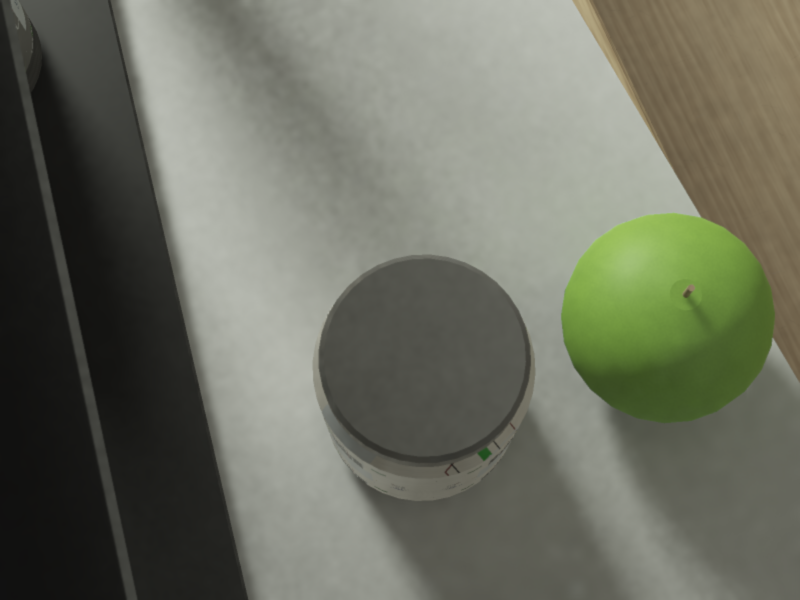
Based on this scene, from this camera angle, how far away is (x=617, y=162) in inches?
23.56

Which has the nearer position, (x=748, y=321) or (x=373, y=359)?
(x=373, y=359)

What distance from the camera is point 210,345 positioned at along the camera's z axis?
0.580m

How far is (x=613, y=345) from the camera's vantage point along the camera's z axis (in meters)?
0.514

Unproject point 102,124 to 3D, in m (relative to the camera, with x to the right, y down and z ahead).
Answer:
(-0.127, -0.075, 0.590)

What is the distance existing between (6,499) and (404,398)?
0.182 m

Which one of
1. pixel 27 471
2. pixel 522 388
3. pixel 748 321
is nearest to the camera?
pixel 27 471

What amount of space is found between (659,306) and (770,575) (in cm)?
13.1

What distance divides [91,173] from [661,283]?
243 millimetres

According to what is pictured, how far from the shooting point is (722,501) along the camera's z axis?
0.564 m

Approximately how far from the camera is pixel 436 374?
46.8 cm

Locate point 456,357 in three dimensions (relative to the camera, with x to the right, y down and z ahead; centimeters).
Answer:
(1.9, 1.9, 46.9)

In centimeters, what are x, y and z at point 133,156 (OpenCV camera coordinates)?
(-11.3, -6.1, 58.7)

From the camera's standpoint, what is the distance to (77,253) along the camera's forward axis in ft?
1.892

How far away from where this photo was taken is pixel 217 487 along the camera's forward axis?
55.4 cm

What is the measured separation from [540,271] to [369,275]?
0.430 ft

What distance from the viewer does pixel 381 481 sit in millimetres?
517

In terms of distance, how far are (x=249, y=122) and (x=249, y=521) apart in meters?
0.172

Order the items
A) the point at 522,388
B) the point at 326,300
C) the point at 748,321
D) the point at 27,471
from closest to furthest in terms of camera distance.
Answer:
the point at 27,471 → the point at 522,388 → the point at 748,321 → the point at 326,300

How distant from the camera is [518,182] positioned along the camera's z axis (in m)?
0.596

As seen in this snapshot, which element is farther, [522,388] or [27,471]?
[522,388]

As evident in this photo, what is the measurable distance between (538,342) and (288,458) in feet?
0.376

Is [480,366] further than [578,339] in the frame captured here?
No
